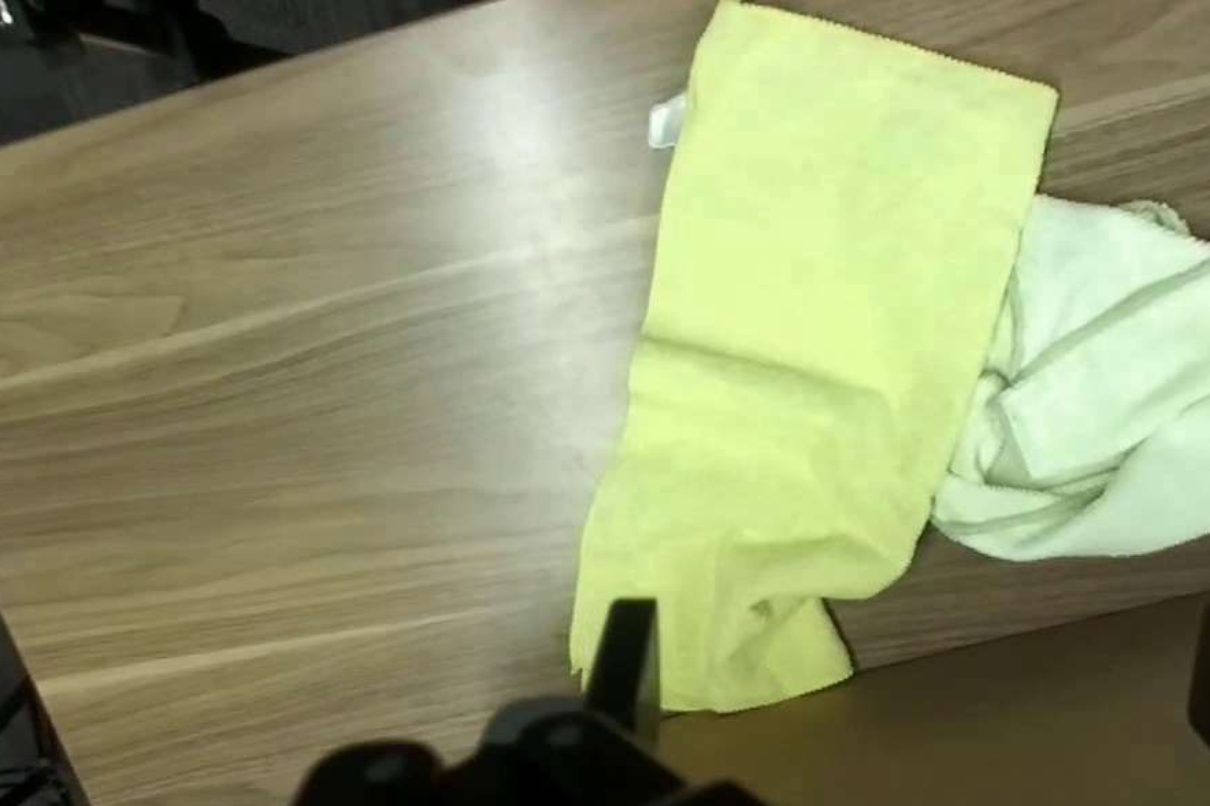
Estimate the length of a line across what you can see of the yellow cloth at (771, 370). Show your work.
Physical span ≈ 15.4 cm
Endpoints: (641, 338), (962, 418)
Span in pixels = √((962 - 641)² + (418 - 338)²) = 331 px
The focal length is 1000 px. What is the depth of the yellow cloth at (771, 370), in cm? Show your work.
Distance from the camera = focal length · physical span / span in pixels = 1000 · 15.4 / 331 = 46.5 cm
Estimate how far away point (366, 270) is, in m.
0.496
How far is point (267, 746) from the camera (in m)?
0.588
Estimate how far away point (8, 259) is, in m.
0.514
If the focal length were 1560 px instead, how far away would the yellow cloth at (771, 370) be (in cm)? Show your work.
Distance from the camera = focal length · physical span / span in pixels = 1560 · 15.4 / 331 = 72.6 cm
